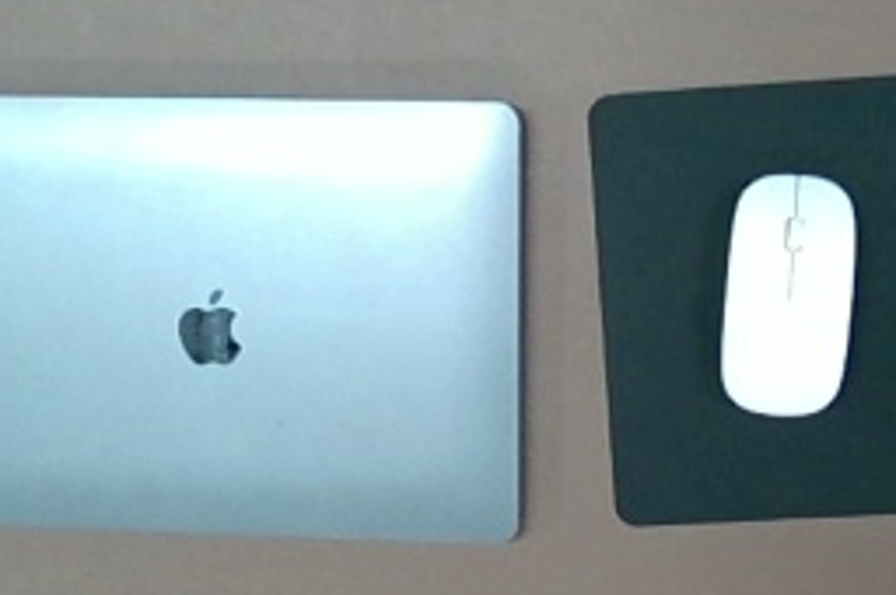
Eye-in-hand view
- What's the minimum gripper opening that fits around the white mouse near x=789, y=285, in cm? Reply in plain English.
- To fit around the white mouse near x=789, y=285, the fingers should spread 5.8 centimeters.
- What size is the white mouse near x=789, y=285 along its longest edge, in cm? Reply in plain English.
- The actual length of the white mouse near x=789, y=285 is close to 11.2 centimeters.
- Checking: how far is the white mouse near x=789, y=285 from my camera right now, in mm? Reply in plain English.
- The white mouse near x=789, y=285 has a depth from the camera of 625 millimeters.
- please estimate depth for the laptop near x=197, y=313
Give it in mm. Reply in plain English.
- The range from the camera to the laptop near x=197, y=313 is 653 millimeters.
